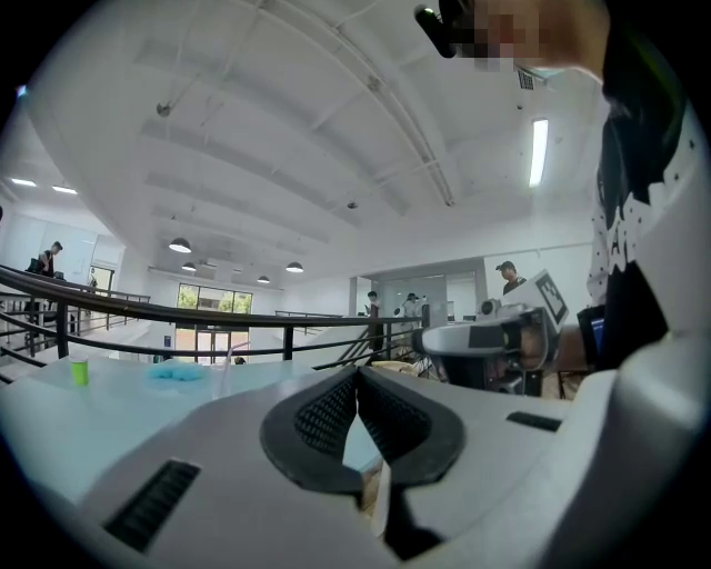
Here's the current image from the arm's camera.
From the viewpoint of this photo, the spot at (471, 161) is 2.2 metres away.
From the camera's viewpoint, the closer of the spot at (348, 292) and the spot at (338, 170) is the spot at (338, 170).
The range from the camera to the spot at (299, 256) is 6.8 metres.
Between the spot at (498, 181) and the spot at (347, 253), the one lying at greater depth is the spot at (347, 253).
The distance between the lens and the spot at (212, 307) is 5.1 metres.
